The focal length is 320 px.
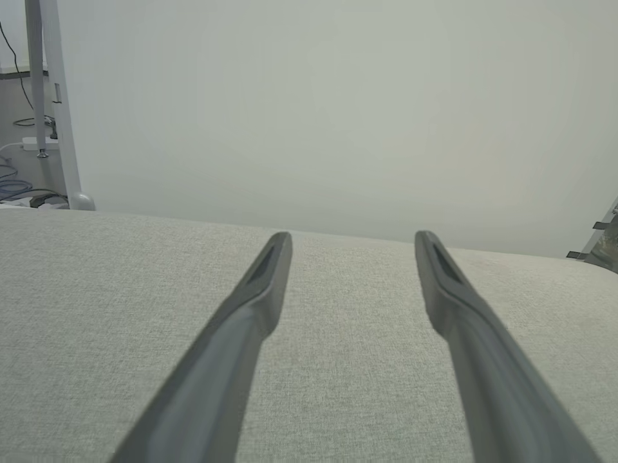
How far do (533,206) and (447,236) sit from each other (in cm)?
20.9

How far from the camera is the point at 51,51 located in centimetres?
54.7

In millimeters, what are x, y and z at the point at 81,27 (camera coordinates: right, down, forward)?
(-375, -336, 526)

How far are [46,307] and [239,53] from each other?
0.46 metres

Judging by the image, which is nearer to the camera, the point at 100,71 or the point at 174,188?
the point at 100,71

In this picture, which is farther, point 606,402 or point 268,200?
point 268,200

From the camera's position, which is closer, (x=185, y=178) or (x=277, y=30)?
(x=277, y=30)

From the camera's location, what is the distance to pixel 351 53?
1.738ft

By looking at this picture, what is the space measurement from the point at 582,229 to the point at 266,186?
2.531 ft

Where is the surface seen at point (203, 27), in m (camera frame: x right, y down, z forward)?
(-0.174, -0.337, 0.519)

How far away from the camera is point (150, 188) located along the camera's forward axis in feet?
2.21

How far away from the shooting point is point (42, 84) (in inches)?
48.22

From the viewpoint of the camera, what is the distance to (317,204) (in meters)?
0.68

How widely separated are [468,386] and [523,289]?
1.437 ft

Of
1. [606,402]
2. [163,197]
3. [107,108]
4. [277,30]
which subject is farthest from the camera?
[163,197]

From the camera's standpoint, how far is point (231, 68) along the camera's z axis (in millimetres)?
550

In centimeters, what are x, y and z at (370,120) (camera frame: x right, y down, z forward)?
(11.8, -21.4, 58.8)

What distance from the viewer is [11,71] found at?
238.9cm

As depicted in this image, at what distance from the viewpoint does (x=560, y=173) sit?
2.077 feet

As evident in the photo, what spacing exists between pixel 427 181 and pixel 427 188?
14mm

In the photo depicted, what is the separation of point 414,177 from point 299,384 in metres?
0.52

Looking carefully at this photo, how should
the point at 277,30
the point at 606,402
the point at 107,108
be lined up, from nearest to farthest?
the point at 606,402, the point at 277,30, the point at 107,108

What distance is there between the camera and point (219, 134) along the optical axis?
61.2 cm
